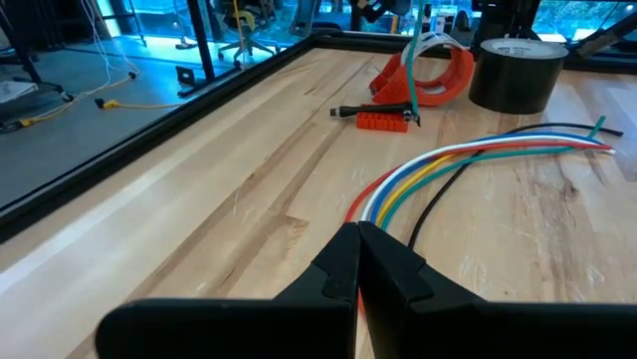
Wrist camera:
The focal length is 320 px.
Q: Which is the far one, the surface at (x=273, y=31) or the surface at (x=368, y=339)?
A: The surface at (x=273, y=31)
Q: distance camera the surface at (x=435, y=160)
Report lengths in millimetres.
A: 347 mm
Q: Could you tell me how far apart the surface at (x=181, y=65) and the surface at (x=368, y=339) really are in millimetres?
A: 3616 mm
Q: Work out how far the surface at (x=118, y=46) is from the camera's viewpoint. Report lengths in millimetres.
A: 3885 mm
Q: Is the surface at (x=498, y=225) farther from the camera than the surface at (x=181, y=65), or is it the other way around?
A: The surface at (x=181, y=65)
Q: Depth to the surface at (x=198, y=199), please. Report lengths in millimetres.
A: 309 mm
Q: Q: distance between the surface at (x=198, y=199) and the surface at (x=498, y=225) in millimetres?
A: 270 mm
